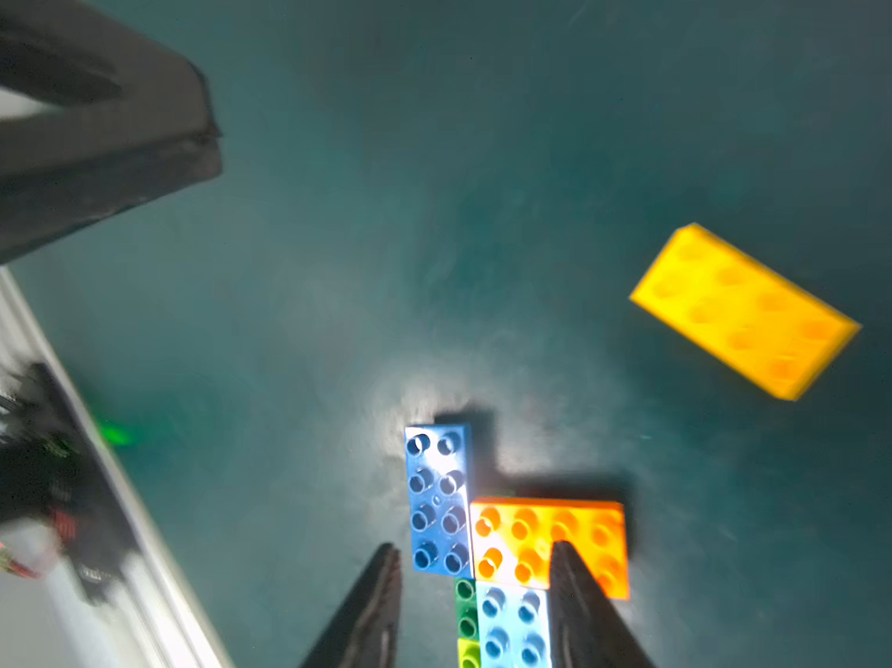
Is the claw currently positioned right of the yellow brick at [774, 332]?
No
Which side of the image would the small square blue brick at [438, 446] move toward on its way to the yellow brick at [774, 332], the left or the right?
Right
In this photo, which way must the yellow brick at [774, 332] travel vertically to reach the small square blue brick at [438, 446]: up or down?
Down
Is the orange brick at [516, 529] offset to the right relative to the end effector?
Yes
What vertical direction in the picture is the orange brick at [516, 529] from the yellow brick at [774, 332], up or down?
Down
